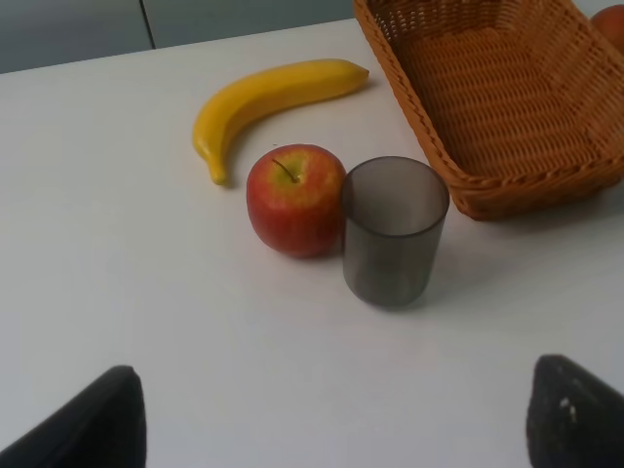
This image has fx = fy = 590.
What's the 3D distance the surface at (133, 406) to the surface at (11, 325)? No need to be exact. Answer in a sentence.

The Euclidean distance from the surface at (133, 406) to the surface at (11, 325) measures 362 millimeters.

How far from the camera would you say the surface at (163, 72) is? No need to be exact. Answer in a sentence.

The range from the camera to the surface at (163, 72) is 597 millimeters.

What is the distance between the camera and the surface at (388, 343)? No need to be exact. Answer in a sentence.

The surface at (388, 343) appears at a camera distance of 415 millimeters.

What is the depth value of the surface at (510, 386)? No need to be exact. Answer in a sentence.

From the viewpoint of this photo, the surface at (510, 386) is 396 millimeters away.

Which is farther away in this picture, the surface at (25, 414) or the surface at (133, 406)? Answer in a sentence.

Between the surface at (25, 414) and the surface at (133, 406), the more distant from the lens is the surface at (25, 414).

